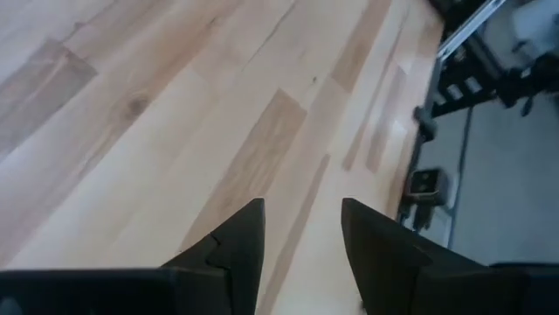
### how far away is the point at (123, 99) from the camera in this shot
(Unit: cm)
23.3

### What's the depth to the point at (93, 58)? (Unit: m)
0.227

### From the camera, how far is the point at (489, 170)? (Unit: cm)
251.1

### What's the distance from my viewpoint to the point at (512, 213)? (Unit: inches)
101.2

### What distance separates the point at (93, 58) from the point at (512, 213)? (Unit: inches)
130.4

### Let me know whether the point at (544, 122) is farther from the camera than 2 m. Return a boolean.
True

